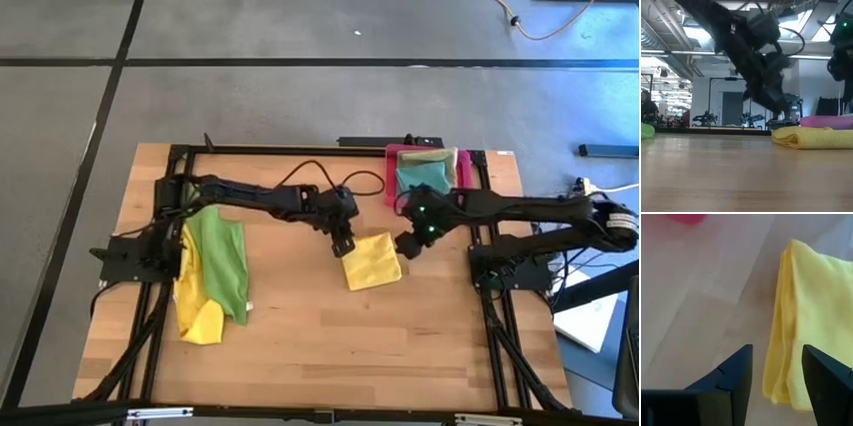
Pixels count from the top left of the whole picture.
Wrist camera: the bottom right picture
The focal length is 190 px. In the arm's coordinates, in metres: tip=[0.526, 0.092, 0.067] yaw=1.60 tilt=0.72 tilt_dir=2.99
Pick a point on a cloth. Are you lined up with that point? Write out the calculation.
Cloth: pixel (842, 326)
Going straight down, the gripper lands at: (762, 368)
Gap right in the image ≈ 0.074 m
Gap up in the image ≈ 0.038 m
Image right, in the arm's axes = (cos(yaw), sin(yaw)) = (cos(1.60), sin(1.60)) = (-0.029, 1.000)
Image up, in the arm's axes = (-sin(yaw), cos(yaw)) = (-1.000, -0.029)
Move = gap right × image right + gap up × image up = 0.074 × (-0.029, 1.000) + 0.038 × (-1.000, -0.029) = (-0.040, 0.073) m
New position = tip + move = (0.526, 0.092) + (-0.040, 0.073) = (0.486, 0.165) m
Distance to move = √((-0.040)² + 0.073²) = 0.083 m
Lined up (within 0.02 m)? 0.083 ≥ 0.02, so no
